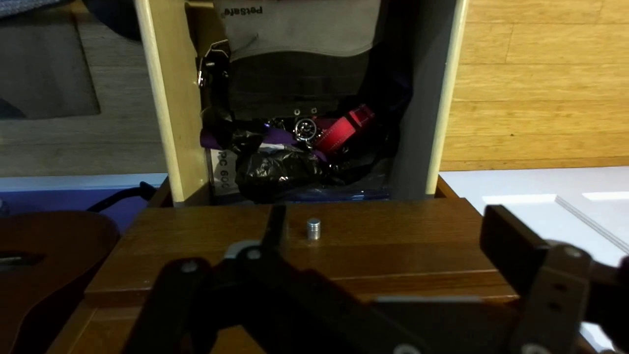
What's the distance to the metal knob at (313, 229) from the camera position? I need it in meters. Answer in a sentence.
From the viewpoint of this photo, the metal knob at (313, 229) is 0.32 m away.

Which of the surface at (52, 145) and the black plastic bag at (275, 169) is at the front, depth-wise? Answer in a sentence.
Between the surface at (52, 145) and the black plastic bag at (275, 169), the one closer to the camera is the black plastic bag at (275, 169).

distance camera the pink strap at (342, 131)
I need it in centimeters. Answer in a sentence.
The depth of the pink strap at (342, 131) is 47 cm.

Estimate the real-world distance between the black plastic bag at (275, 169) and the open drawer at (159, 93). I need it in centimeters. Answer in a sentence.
Between the black plastic bag at (275, 169) and the open drawer at (159, 93), the distance is 18 cm.

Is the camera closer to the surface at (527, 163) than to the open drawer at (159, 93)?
No

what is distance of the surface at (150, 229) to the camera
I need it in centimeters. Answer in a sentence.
From where the picture was taken, the surface at (150, 229) is about 34 cm away.

